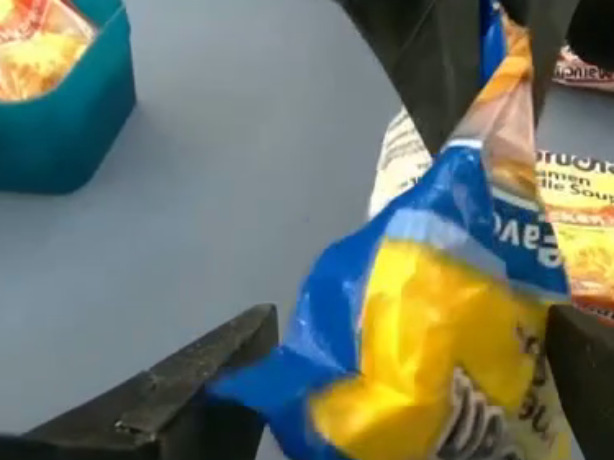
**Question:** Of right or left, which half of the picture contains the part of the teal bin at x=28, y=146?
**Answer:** Left.

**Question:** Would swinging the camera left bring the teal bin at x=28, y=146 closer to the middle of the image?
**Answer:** Yes.

